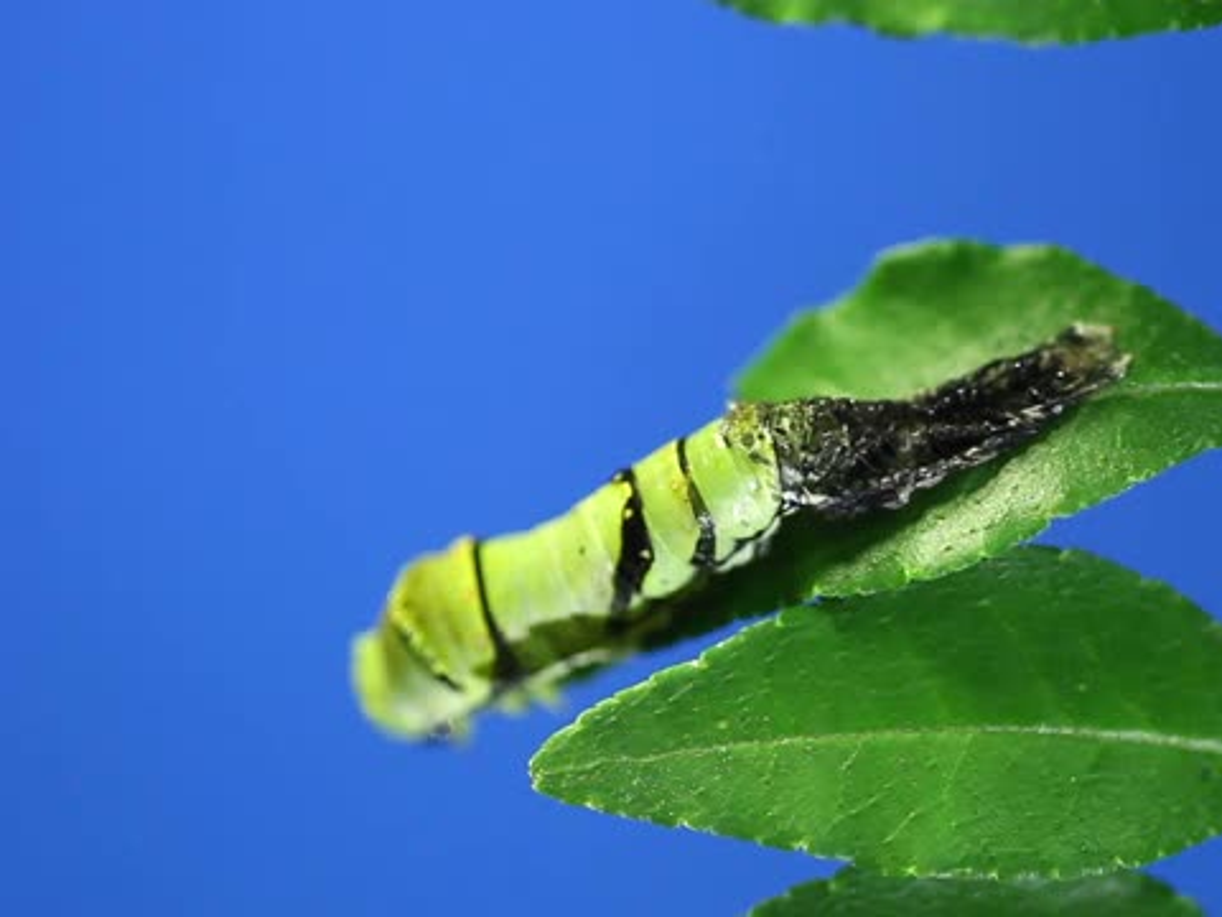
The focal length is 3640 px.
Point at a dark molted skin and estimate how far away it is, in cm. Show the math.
Position in the image: (933, 426)
Opposite edges: (782, 477), (1129, 357)
Size in pixels = √((1129 - 782)² + (477 - 357)²) = 367 px
Real size ≈ 1.7 cm
Depth = focal length × real size / size in pixels = 3640 × 1.7 / 367 = 16.9 cm
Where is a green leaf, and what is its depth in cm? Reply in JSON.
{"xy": [953, 724], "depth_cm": 16.9}
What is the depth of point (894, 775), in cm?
16.9
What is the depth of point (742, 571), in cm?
17.8
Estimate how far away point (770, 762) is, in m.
0.169
